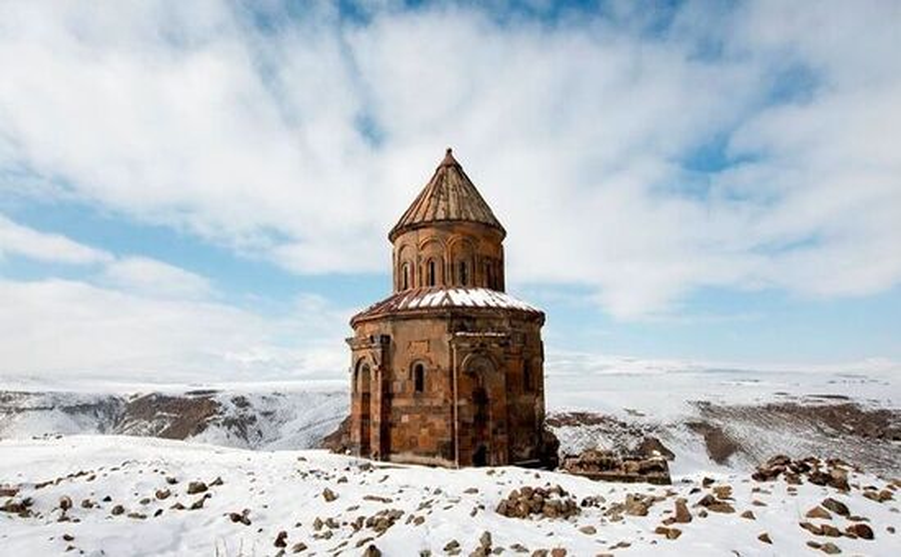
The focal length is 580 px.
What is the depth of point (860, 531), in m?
7.79
